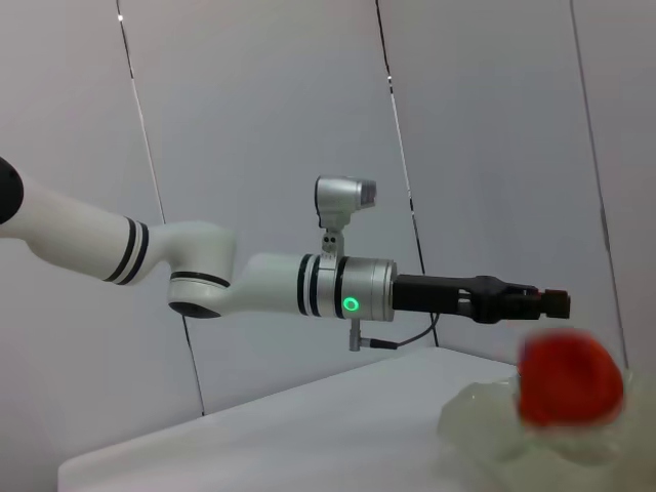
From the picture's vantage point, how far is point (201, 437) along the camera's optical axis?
0.816 meters

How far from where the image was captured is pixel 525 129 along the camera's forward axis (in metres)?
0.761

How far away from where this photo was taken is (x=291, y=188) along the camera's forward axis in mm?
966

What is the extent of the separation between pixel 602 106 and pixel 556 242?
0.567ft

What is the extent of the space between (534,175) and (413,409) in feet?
1.064

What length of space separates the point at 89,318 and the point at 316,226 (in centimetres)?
35.6

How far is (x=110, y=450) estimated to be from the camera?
830 mm

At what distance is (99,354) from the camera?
0.875m

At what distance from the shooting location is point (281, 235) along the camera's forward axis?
96.2cm

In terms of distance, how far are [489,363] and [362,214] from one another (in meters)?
0.304

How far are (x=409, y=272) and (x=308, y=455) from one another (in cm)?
42.7

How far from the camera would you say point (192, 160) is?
2.991 feet

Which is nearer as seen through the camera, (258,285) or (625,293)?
(258,285)

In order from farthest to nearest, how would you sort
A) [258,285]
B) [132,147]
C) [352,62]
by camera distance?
[352,62] > [132,147] > [258,285]

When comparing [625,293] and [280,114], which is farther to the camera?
[280,114]

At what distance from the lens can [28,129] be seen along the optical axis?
828 mm

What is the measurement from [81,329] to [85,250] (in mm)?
368

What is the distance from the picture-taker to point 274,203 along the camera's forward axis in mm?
956

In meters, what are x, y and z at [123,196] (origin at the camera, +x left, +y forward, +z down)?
(0.295, 0.873, -0.072)

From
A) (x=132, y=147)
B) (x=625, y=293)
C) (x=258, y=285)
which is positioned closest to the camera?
(x=258, y=285)

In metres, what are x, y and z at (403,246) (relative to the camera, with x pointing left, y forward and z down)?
(-0.115, 1.035, -0.002)

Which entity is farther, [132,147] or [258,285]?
[132,147]

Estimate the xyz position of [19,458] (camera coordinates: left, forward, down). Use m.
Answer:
(0.418, 0.832, 0.281)
